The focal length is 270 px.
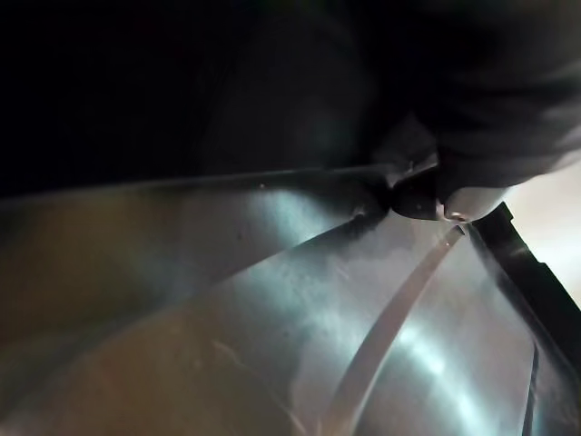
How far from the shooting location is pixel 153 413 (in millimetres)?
62

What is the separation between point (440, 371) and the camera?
4.05 inches

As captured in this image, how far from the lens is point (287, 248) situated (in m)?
0.089

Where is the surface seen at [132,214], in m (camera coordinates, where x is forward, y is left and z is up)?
(0.069, 0.042, 0.003)

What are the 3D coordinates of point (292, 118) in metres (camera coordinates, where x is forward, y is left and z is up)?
(0.101, 0.002, 0.040)

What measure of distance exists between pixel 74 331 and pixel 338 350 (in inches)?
2.65

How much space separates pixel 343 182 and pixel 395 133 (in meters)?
0.029

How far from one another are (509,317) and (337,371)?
5.29 inches

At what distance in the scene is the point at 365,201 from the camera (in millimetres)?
119

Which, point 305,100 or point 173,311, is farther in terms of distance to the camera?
point 305,100

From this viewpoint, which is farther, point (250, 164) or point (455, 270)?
point (455, 270)

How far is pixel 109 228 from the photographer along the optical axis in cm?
7.0

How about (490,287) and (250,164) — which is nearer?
(250,164)

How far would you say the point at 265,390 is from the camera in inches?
2.73

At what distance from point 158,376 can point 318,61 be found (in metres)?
0.102

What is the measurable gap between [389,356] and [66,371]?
3.45 inches

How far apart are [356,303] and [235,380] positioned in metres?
0.047

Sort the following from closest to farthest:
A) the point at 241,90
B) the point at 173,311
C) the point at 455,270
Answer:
1. the point at 173,311
2. the point at 241,90
3. the point at 455,270

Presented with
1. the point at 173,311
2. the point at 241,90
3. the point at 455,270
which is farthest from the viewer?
the point at 455,270

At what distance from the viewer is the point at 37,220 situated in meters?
0.064

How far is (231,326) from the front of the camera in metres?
0.067

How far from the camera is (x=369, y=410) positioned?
0.082 m

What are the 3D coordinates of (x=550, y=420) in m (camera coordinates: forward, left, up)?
(0.134, -0.124, -0.095)
